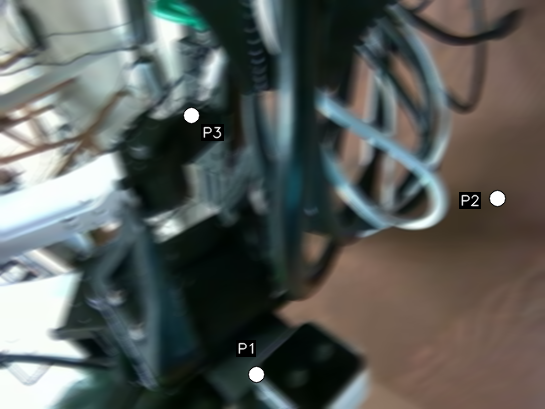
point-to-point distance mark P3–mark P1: 0.333 m.
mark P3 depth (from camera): 0.437 m.
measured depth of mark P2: 0.366 m.
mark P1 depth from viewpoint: 0.175 m.
